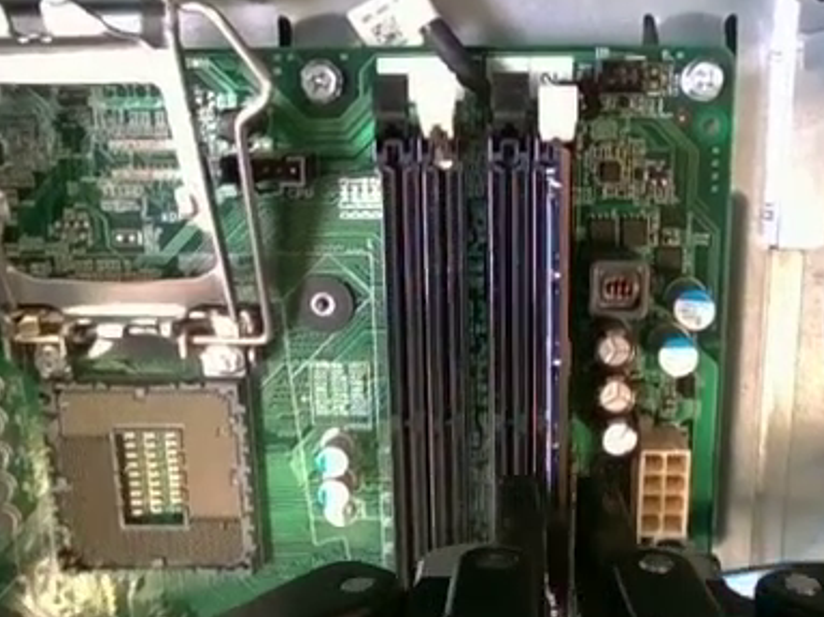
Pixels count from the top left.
Query: how far the square metal processor socket at x=151, y=467 from the motherboard at x=220, y=349
(Unit: inches) Tell me briefly.
Result: Just about 1.2in.
Query: Ignore everything else; how wide is the square metal processor socket at x=151, y=467? (Unit: inches) Tell me briefly.
Result: 1.6in wide.
Query: Need depth of the square metal processor socket at x=151, y=467 from the camera. (Unit: inches) Tell me briefly.
Result: Roughly 6.9in from the viewpoint.
